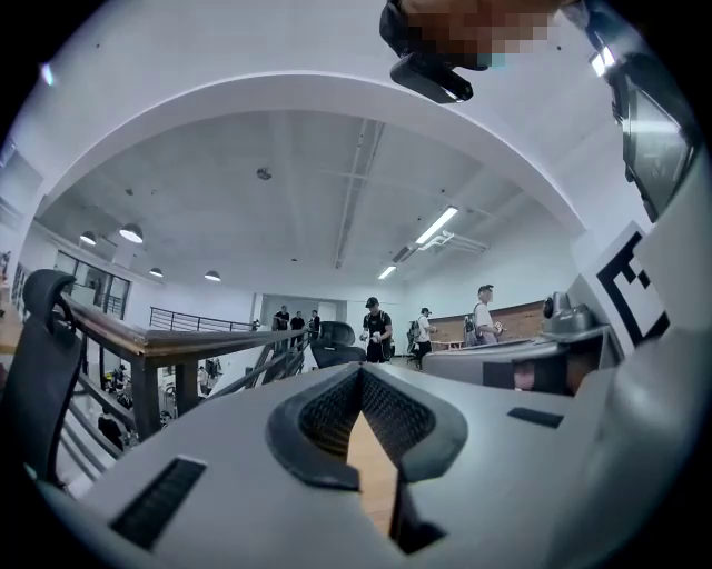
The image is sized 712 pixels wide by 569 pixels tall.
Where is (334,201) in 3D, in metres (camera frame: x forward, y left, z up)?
(3.274, 0.446, 1.688)

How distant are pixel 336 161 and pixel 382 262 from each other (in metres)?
3.94

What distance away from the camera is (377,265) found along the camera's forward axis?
6113mm

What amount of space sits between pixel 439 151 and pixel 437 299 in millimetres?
4038

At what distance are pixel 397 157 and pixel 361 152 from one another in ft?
1.84

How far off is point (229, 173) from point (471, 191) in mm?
4511

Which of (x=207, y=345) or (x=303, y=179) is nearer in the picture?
(x=207, y=345)

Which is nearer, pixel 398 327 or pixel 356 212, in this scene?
pixel 356 212

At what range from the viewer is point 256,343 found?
0.83m

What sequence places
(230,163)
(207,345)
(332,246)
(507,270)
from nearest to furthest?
(207,345) → (230,163) → (507,270) → (332,246)

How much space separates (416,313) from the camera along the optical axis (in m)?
5.81

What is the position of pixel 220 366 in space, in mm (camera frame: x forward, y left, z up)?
(7686, 7978, -4985)

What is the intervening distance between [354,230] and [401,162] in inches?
77.09

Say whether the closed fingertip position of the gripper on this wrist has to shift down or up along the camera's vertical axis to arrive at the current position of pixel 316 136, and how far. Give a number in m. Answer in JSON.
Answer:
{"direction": "up", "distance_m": 2.196}

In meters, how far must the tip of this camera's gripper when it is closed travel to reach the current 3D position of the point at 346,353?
1.22

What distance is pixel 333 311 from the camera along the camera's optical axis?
614.0cm

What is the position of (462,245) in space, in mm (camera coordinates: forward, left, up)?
(3119, -2233, 784)

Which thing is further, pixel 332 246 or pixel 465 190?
pixel 332 246

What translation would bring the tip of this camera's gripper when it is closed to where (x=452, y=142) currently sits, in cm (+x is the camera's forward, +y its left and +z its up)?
(65.9, -59.0, 92.1)

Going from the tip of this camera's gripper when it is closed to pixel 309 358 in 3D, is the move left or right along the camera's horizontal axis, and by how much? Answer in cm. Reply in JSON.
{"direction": "left", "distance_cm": 62.0}

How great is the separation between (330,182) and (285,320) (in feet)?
16.28

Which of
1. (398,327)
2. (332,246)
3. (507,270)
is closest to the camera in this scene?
(507,270)

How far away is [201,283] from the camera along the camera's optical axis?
16.293 ft

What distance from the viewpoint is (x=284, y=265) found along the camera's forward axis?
5.80m

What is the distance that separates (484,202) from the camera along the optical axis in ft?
8.48

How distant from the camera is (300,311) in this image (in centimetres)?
625.7

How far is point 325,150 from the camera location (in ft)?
7.15
